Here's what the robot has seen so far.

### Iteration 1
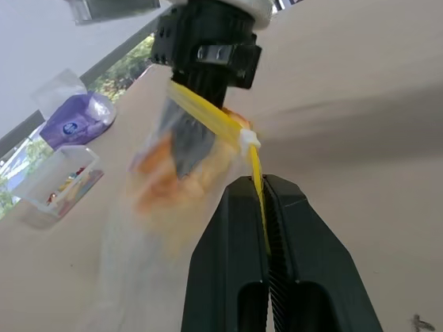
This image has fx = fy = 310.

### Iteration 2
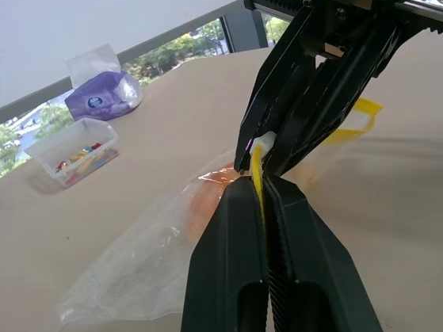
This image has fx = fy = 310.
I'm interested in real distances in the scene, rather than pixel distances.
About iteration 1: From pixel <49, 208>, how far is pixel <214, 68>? The distance is about 12.1 in.
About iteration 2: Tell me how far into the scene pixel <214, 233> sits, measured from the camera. I'd say 2.8 in.
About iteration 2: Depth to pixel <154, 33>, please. It's about 34.3 in away.
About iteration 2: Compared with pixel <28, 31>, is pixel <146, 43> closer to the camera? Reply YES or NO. NO
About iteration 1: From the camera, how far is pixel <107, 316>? Approximately 6.5 in.
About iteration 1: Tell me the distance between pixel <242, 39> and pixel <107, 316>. About 6.4 in apart.
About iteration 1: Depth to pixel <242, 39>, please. About 6.4 in from the camera.
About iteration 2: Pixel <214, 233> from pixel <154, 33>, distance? About 35.8 in apart.
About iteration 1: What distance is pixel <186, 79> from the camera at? It's 6.8 in away.
